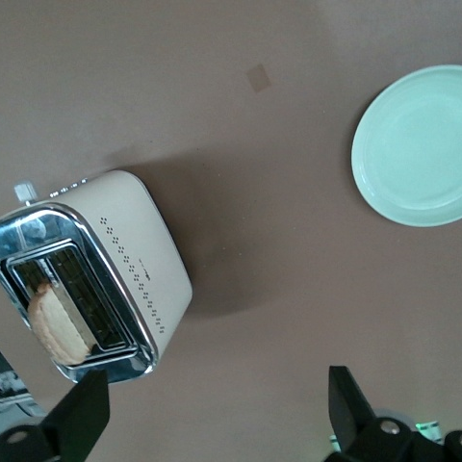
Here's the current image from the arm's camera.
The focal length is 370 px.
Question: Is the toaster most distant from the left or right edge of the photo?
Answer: Right.

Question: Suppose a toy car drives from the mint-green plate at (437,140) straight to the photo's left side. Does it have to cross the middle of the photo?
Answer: Yes.

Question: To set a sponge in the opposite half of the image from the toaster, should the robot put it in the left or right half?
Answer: Right.

